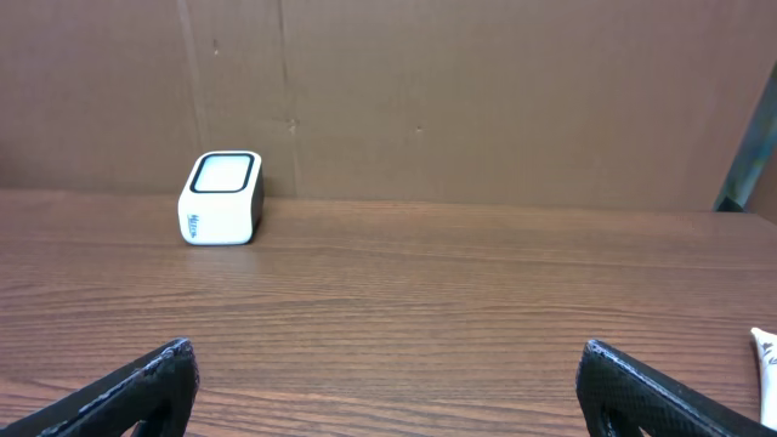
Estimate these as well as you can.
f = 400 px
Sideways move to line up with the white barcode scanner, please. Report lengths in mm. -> From here, 204 mm to the left.
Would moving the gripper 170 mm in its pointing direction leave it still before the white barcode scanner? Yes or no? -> Yes
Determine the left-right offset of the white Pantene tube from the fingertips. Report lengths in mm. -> Looks like 327 mm to the right.
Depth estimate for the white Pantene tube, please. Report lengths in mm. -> That's 338 mm.
